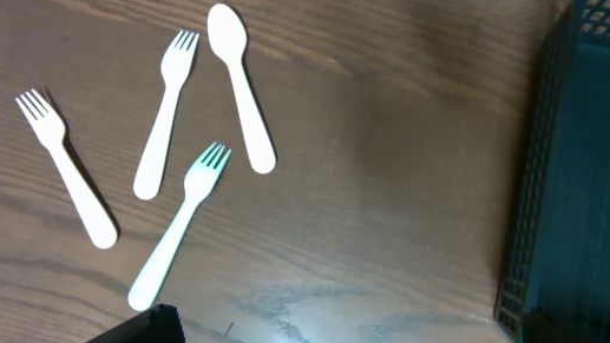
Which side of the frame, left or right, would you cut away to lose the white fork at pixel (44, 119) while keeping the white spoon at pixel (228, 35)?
left
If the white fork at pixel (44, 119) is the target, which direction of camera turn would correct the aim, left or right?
left
